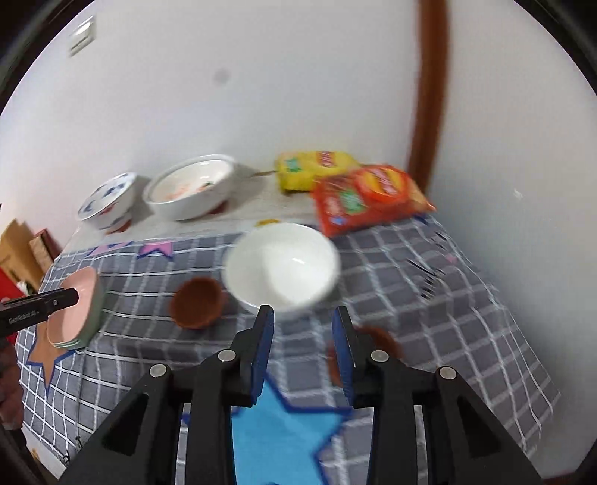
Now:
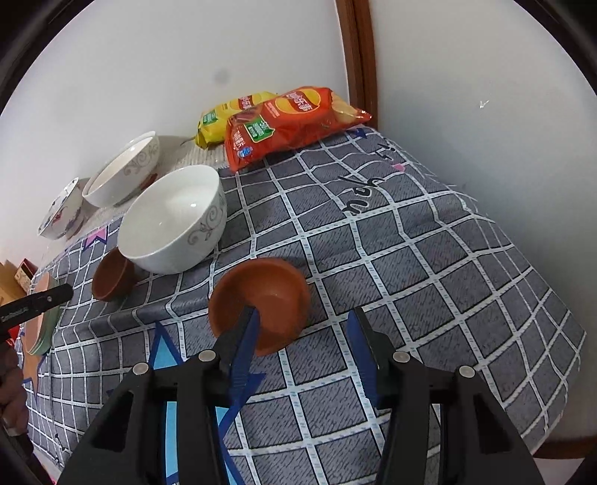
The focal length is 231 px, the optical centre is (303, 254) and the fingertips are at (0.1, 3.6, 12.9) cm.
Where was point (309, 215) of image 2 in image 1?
[392, 292]
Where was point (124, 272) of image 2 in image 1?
[221, 308]
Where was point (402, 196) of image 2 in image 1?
[454, 287]
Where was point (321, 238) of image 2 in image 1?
[404, 314]
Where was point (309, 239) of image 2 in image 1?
[397, 315]
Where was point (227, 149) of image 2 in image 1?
[317, 209]
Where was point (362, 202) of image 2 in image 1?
[430, 290]
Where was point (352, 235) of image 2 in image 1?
[421, 314]
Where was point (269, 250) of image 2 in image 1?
[369, 318]
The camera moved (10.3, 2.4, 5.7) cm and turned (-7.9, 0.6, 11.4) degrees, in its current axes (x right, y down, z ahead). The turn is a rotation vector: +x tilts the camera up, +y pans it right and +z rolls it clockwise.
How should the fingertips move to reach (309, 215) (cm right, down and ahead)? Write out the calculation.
Match in image 1: (392, 292)
Lens distortion: too large to triangulate
Depth by eye ≈ 20.7 cm
Right of the camera = (x − centre x) × depth ÷ focal length = (309 − 303) × 20.7 ÷ 231 = 0.5 cm
Down from the camera = (y − centre y) × depth ÷ focal length = (215 − 254) × 20.7 ÷ 231 = -3.5 cm
Offset = (right, down, depth) − fingertips = (0.5, -3.5, 20.7) − (0.1, 3.6, 12.9) = (0.4, -7.1, 7.8) cm
Between the fingers? no
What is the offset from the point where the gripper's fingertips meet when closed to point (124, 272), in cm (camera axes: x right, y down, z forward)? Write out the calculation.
Match in image 1: (221, 308)
Lens distortion: too large to triangulate
Depth by eye ≈ 18.7 cm
Right of the camera ≈ -18.7 cm
Down from the camera ≈ 1.9 cm
Offset = (right, down, depth) − fingertips = (-18.7, 1.9, 18.7) − (0.1, 3.6, 12.9) = (-18.8, -1.7, 5.8) cm
Between the fingers? no
